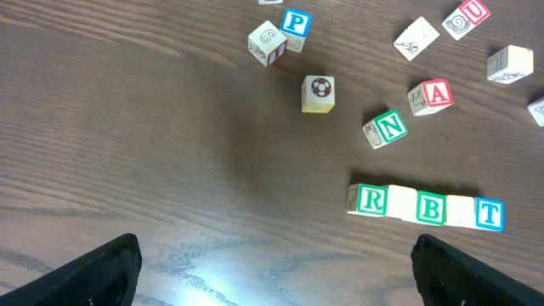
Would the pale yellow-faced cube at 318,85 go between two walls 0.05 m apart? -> Yep.
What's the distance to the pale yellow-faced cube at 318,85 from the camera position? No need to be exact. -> 0.28 m.
